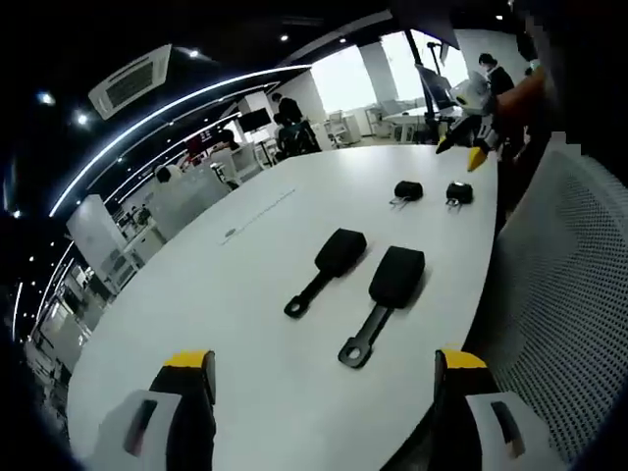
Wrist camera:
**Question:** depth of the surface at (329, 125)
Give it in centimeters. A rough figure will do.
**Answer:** 359 cm

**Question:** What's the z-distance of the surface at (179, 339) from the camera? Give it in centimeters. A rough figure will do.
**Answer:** 31 cm

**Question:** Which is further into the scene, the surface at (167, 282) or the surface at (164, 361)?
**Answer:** The surface at (167, 282)

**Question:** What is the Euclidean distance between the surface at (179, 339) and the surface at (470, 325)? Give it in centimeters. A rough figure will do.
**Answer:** 46 cm

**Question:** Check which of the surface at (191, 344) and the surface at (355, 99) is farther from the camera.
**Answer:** The surface at (355, 99)

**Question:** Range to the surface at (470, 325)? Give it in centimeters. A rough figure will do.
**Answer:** 16 cm

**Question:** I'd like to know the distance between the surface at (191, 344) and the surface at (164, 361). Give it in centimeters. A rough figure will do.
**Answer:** 10 cm

